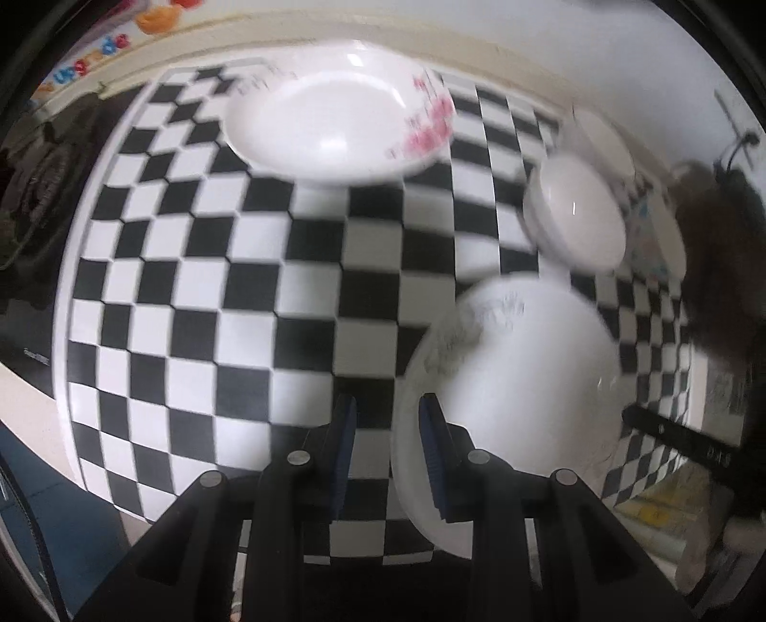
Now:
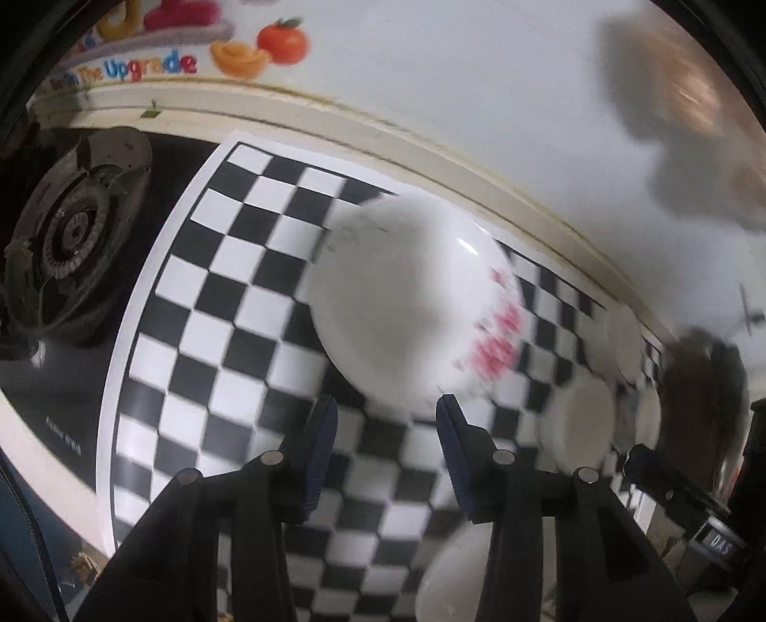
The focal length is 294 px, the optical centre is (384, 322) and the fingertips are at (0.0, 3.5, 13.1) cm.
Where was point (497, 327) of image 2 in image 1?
[429, 118]
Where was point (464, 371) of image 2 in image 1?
[400, 157]
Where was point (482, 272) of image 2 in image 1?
[406, 84]
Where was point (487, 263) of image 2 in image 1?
[408, 76]
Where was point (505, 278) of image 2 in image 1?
[429, 83]
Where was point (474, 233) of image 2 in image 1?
[386, 57]
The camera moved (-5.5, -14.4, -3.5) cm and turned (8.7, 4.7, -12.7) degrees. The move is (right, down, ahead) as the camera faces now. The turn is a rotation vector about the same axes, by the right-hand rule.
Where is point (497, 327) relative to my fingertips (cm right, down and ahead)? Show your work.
In image 1: (429, 118)
Lens distortion: too large to triangulate
Depth by eye ≈ 28.5 cm
Right of the camera ≈ 11.5 cm
Down from the camera ≈ 0.5 cm
Offset = (right, down, depth) - fingertips = (11.5, 0.5, 28.5) - (0.0, 3.5, 13.1) = (11.5, -3.0, 15.4) cm
Between the fingers? no
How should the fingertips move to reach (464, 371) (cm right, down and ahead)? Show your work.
In image 1: (400, 157)
Lens distortion: too large to triangulate
Depth by eye ≈ 26.9 cm
Right of the camera ≈ 7.6 cm
Down from the camera ≈ 4.6 cm
Offset = (right, down, depth) - fingertips = (7.6, 4.6, 26.9) - (0.0, 3.5, 13.1) = (7.6, 1.1, 13.8) cm
Between the fingers? no
